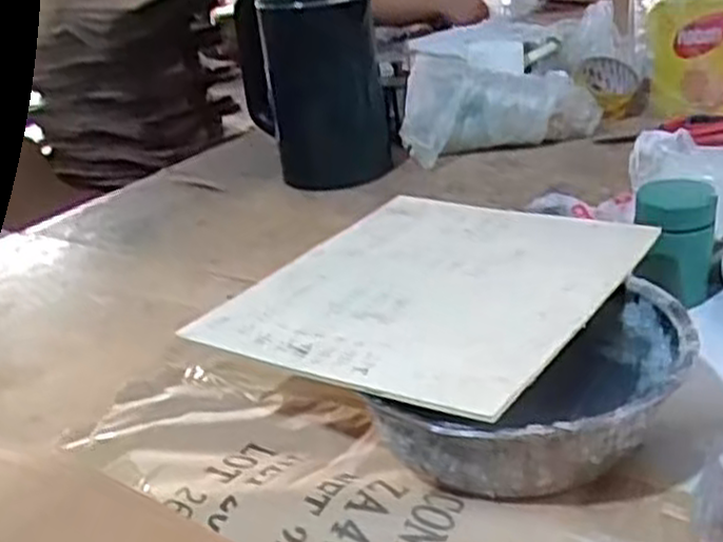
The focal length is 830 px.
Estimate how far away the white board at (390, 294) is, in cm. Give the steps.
Edge pixels: (178, 335), (657, 231)
Physical span ≈ 34.3 cm
Span in the image = √((657 - 178)² + (335 - 231)²) = 490 px
Depth = focal length · physical span / span in the image = 830 · 34.3 / 490 = 58.1 cm
